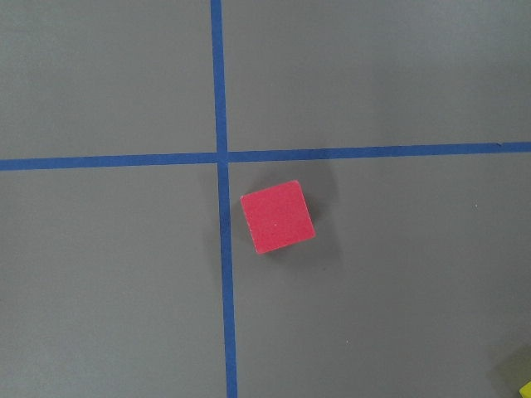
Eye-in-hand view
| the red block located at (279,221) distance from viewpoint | 0.307 m |
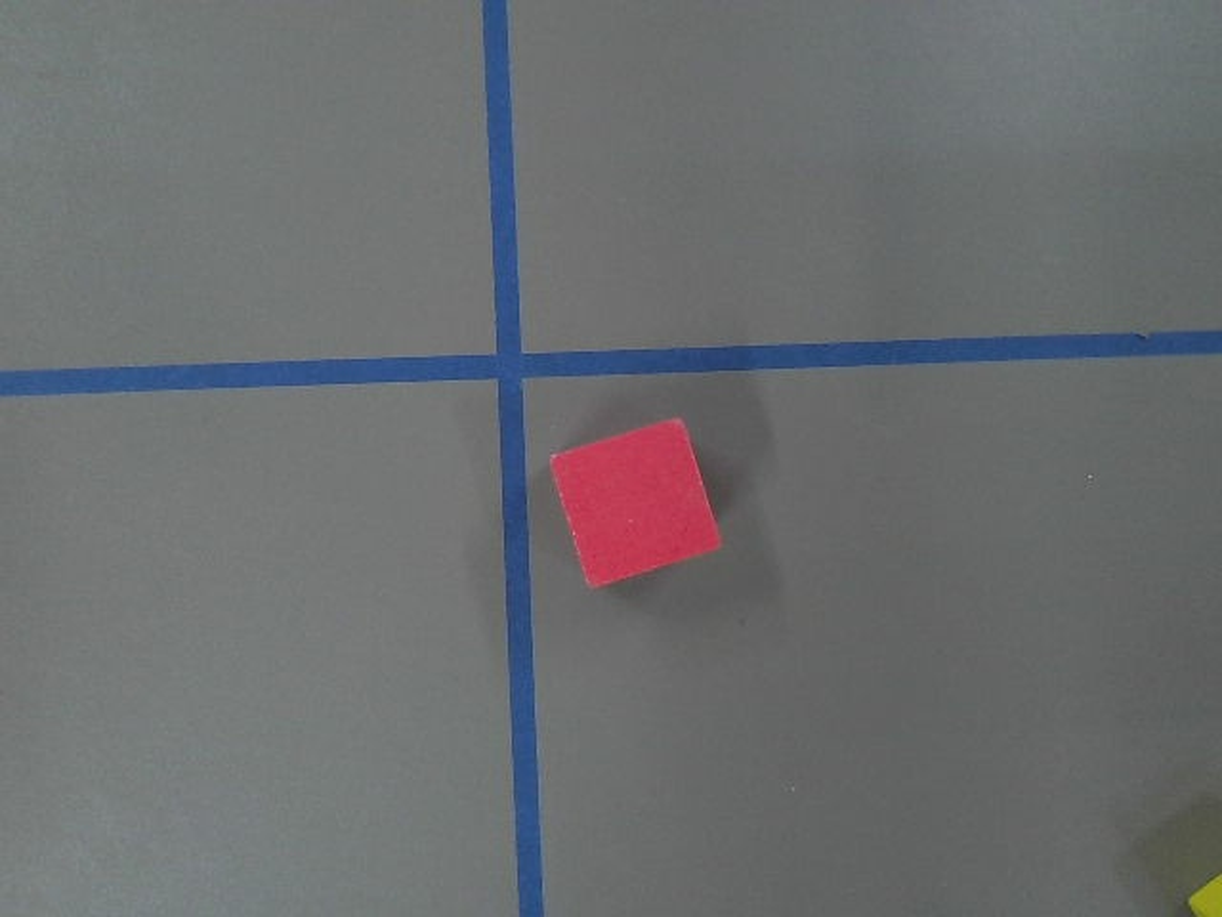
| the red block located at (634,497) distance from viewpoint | 0.309 m |
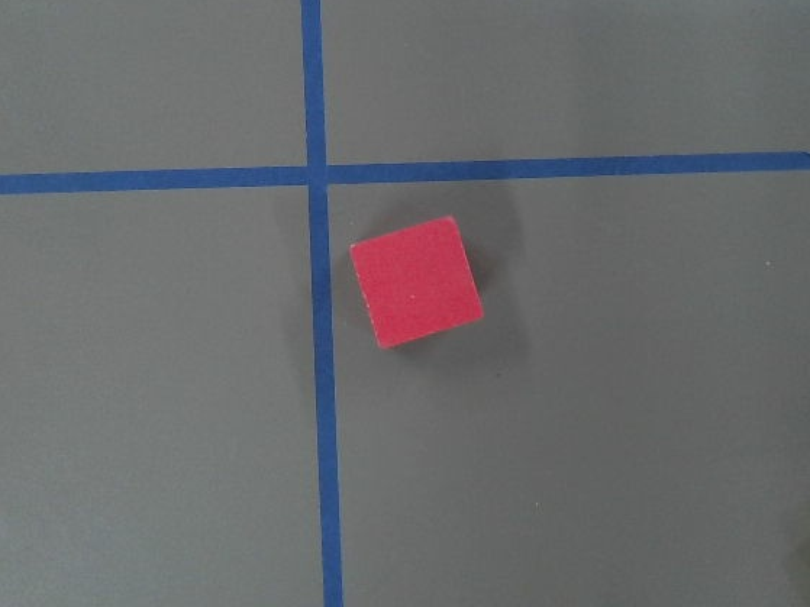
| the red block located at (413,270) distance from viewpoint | 0.300 m |
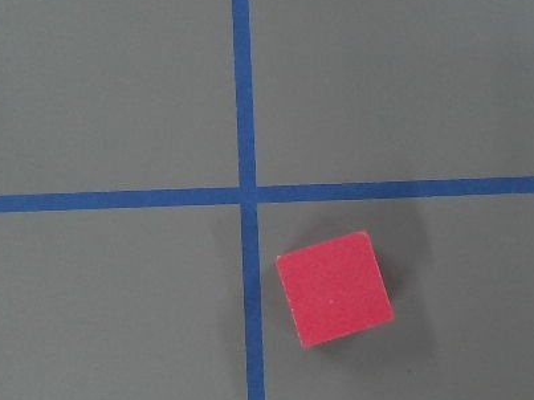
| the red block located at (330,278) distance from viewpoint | 0.312 m |
